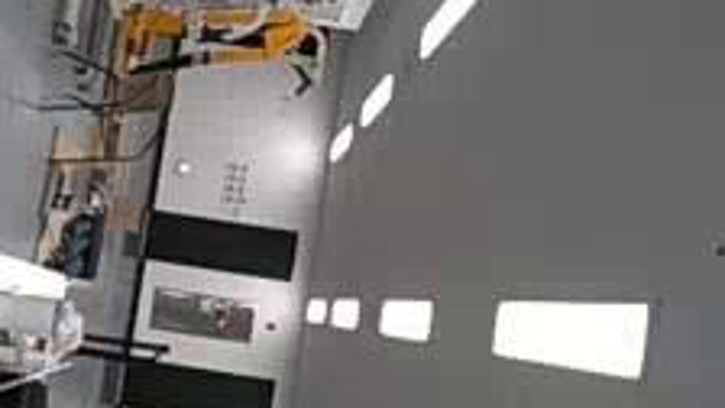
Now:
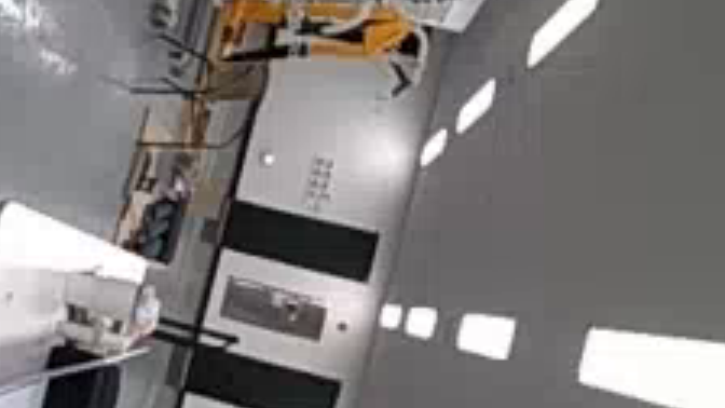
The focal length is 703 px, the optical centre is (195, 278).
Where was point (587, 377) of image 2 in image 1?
[500, 348]
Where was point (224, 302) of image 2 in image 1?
[153, 314]
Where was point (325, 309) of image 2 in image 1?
[253, 310]
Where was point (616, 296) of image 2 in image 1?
[520, 270]
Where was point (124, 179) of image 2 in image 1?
[39, 198]
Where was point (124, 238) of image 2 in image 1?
[44, 257]
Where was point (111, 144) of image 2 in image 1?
[21, 163]
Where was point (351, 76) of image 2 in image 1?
[255, 79]
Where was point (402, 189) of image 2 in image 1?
[315, 187]
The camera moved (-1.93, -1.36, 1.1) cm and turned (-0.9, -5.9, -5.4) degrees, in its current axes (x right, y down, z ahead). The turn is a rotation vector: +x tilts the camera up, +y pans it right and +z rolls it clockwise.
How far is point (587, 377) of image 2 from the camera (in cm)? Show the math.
In image 1: (500, 348)
Lens distortion: small
Without the rotation = (500, 348) rotated by (0.9, 5.9, 5.4) degrees = (582, 374)
Parallax in x = 582 - 587 = -5 px, too small to triangulate
Depth ≈ 337.0 cm
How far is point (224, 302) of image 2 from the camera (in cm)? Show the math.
In image 1: (153, 314)
Lens distortion: small
Without the rotation = (153, 314) rotated by (0.9, 5.9, 5.4) degrees = (223, 302)
Parallax in x = 223 - 224 = -1 px, too small to triangulate
Depth ≈ 848.8 cm
